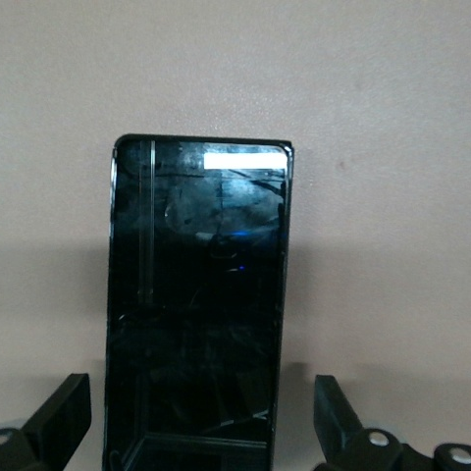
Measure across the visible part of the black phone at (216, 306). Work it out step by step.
Actual span ≈ 6.8 cm
Opposite edges: (108, 302), (282, 309)
Apparent span = √((282 − 108)² + (309 − 302)²) = 174 px
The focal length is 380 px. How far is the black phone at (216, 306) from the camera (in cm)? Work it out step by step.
Depth = focal length × actual span ÷ apparent span = 380 × 6.8 ÷ 174 = 14.9 cm
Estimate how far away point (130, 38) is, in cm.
15.3
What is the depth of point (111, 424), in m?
0.15
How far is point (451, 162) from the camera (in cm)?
15.1
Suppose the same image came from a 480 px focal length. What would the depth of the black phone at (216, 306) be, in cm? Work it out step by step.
Depth = focal length × actual span ÷ apparent span = 480 × 6.8 ÷ 174 = 18.8 cm
